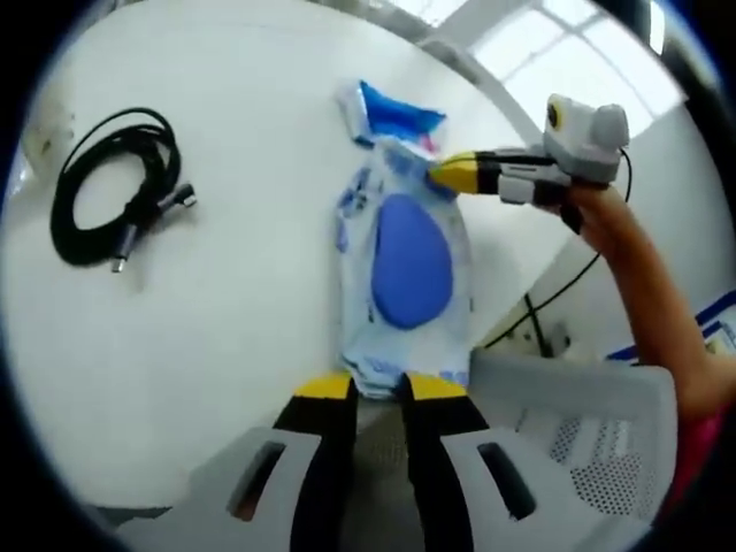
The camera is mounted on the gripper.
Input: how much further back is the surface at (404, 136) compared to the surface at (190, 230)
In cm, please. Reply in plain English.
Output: Looks like 14.3 centimeters.
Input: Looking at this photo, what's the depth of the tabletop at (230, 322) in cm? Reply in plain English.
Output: Around 10.4 centimeters.
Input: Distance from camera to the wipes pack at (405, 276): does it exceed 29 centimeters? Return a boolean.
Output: false
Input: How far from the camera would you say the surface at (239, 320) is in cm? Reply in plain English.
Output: It's about 10.7 centimeters away.
